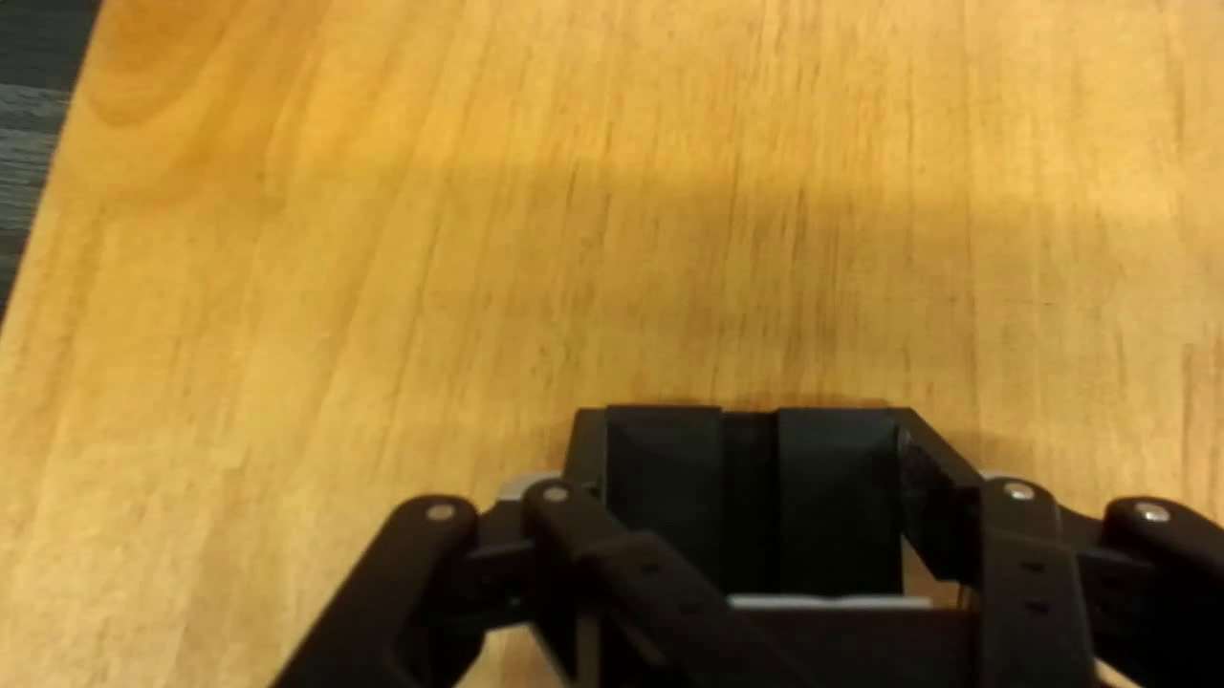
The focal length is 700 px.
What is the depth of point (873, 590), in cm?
15.0
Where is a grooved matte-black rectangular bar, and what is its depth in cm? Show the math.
Pixel: (835, 440)
Opposite edges: (779, 502), (897, 500)
Size in pixels = √((897 - 779)² + (502 - 500)²) = 118 px
Physical size ≈ 2.5 cm
Depth = focal length · physical size / size in pixels = 700 · 2.5 / 118 = 14.8 cm
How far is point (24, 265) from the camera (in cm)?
18.5
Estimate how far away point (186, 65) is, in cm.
19.5
